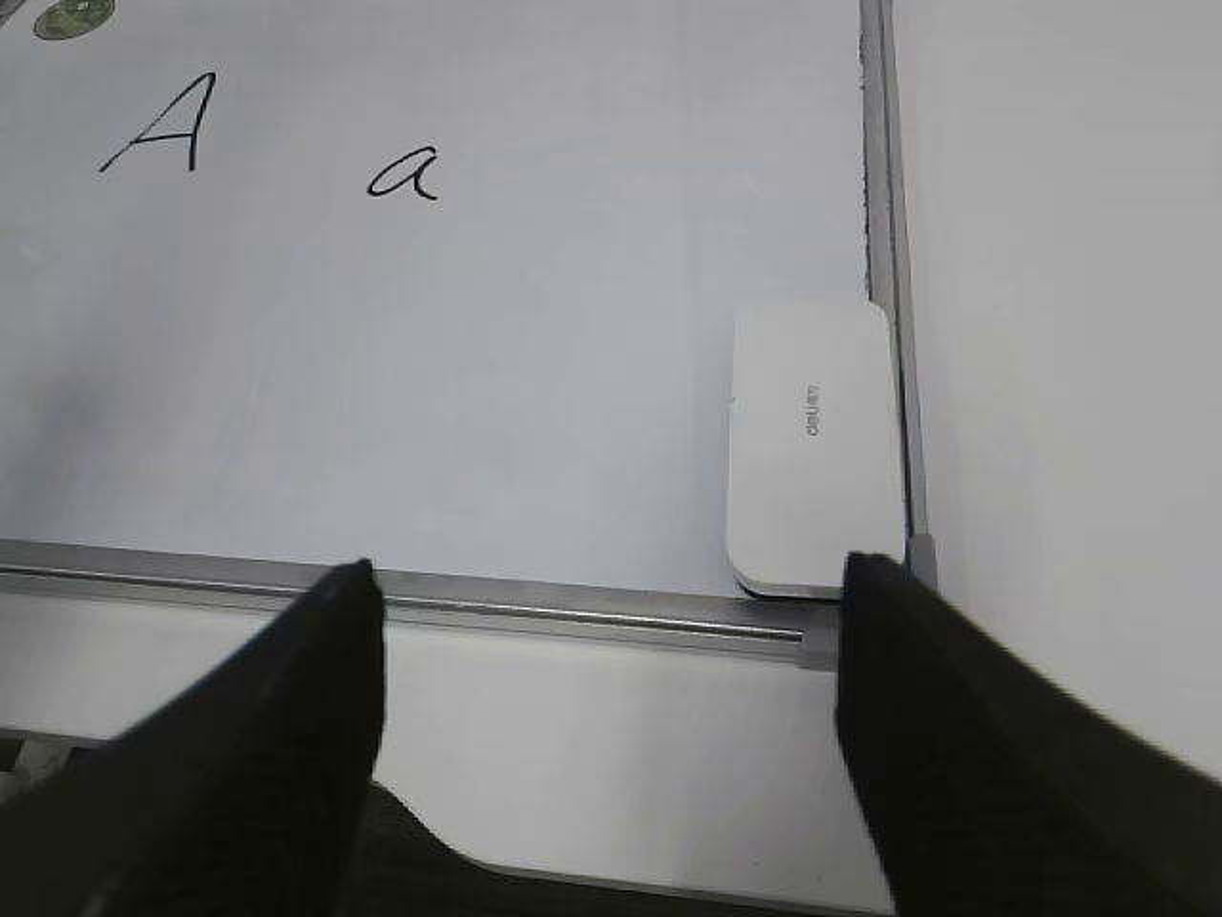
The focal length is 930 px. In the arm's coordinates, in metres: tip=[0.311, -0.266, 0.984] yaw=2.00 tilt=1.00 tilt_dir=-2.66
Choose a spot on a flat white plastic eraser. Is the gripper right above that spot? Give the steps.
Flat white plastic eraser: at (818, 449)
Where the gripper would land: (648, 870)
Offset right in the picture ≈ 0.069 m
Offset up in the picture ≈ 0.134 m
Picture right, in the arm's axes = (cos(yaw), sin(yaw)) = (cos(2.00), sin(2.00)) = (-0.416, 0.909)
Picture up, in the arm's axes = (-sin(yaw), cos(yaw)) = (-0.909, -0.416)
Move = offset right · picture right + offset up · picture up = 0.069 · (-0.416, 0.909) + 0.134 · (-0.909, -0.416) = (-0.151, 0.007) m
New position = tip + move = (0.311, -0.266) + (-0.151, 0.007) = (0.160, -0.259) m
Length of the move = √((-0.151)² + 0.007²) = 0.151 m
Lined up (within 0.02 m)? 0.151 ≥ 0.02, so no
